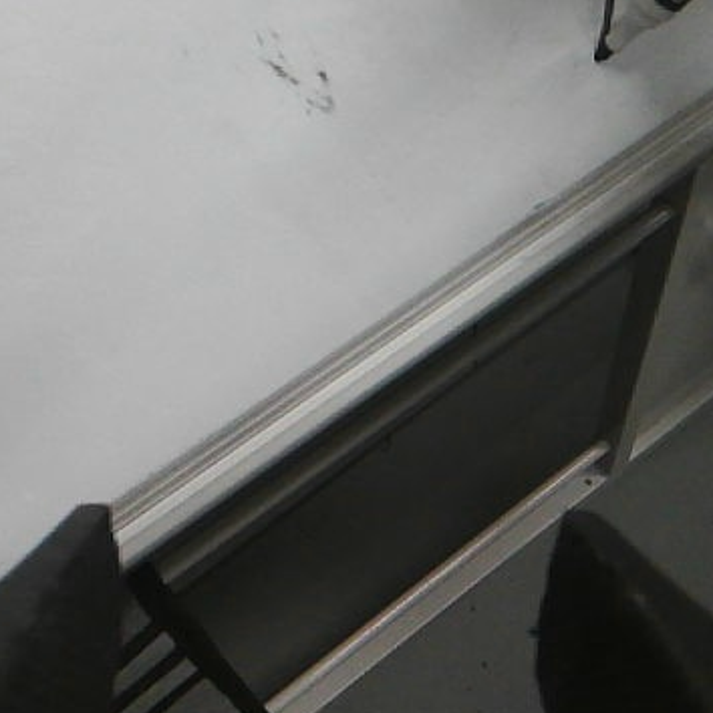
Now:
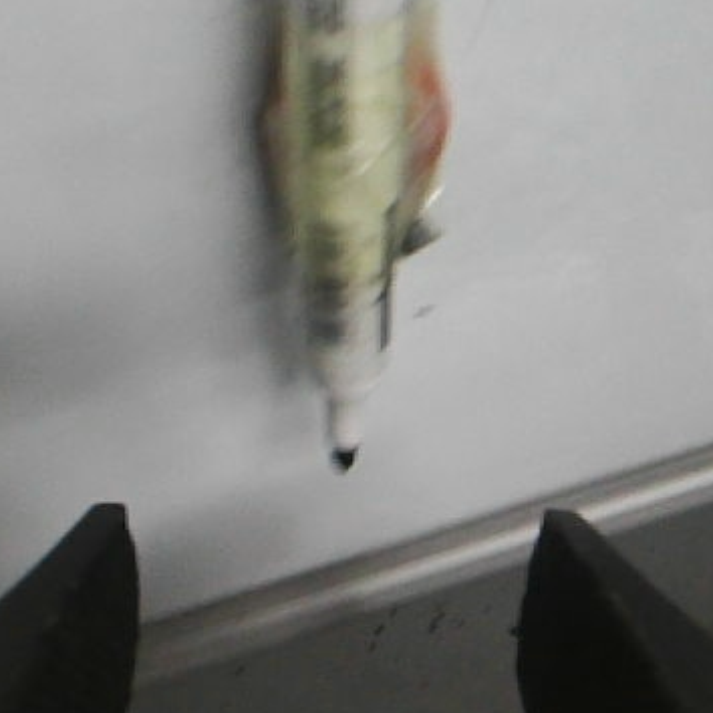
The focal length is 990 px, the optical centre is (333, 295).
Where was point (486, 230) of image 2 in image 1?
[0, 231]
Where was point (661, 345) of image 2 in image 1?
[198, 295]
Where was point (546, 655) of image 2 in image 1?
on the gripper
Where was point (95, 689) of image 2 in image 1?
on the gripper
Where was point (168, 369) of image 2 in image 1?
out of view
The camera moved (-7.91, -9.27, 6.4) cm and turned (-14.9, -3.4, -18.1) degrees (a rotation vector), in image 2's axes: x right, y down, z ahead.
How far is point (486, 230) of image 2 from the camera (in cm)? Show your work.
Same point in image 1: (0, 231)
Lens distortion: small
Without the rotation = (0, 231) rotated by (14.9, 3.4, 18.1) degrees = (124, -129)
Disparity in x = 124 − 486 = -362 px
Pixels from centre = 124 − 333 = -209 px
Depth = (focal length × move right − pixels from centre × move ahead) / disparity = (990 × (-7.91) − (-209) × 6.4) / (-362) = (-7830.9 − (-1337.6)) / (-362) = -6493.3 / (-362) = 17.9 cm
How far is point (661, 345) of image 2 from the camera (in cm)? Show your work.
Same point in image 1: (198, 295)
Lens distortion: small
Without the rotation = (198, 295) rotated by (14.9, 3.4, 18.1) degrees = (301, 2)
Disparity in x = 301 − 661 = -360 px
Pixels from centre = 301 − 333 = -32 px
Depth = (focal length × move right − pixels from centre × move ahead) / disparity = (990 × (-7.91) − (-32) × 6.4) / (-360) = (-7830.9 − (-204.8)) / (-360) = -7626.1 / (-360) = 21.2 cm
